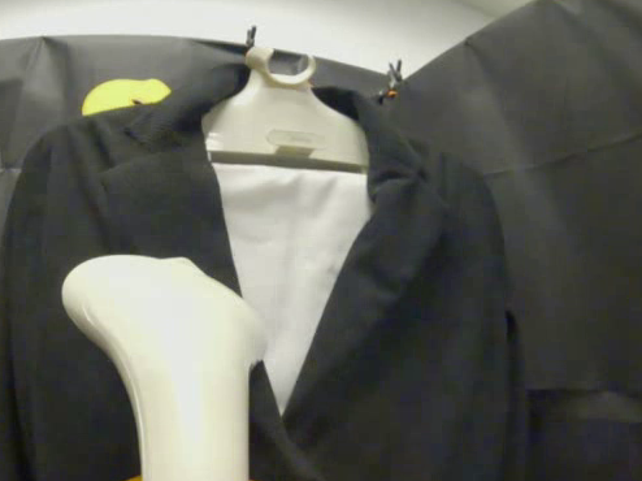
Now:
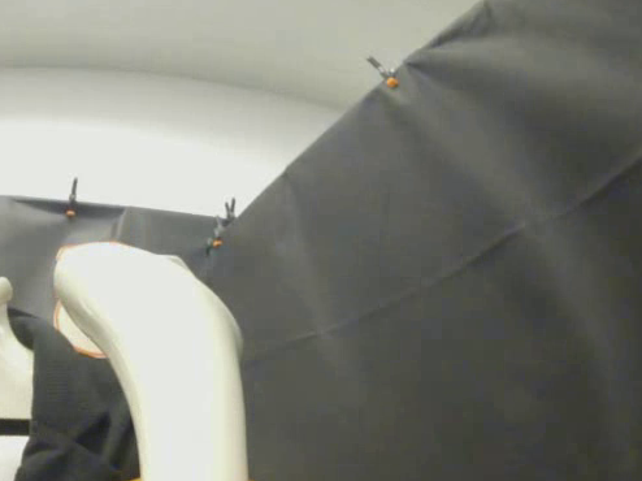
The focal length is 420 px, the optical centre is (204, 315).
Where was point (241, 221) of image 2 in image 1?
[415, 78]
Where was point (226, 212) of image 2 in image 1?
[393, 72]
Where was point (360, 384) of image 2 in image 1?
[553, 219]
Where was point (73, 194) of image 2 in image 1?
[251, 39]
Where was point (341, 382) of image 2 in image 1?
[535, 217]
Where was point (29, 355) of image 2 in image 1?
[345, 115]
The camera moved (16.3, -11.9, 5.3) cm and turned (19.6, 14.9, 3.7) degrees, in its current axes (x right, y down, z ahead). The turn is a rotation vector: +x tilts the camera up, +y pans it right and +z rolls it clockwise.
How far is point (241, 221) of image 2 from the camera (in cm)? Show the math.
Same point in image 1: (415, 78)
Lens distortion: too large to triangulate
Depth by eye: about 94.3 cm
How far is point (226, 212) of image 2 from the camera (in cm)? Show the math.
Same point in image 1: (393, 72)
Lens distortion: too large to triangulate
Depth by eye: about 114.8 cm
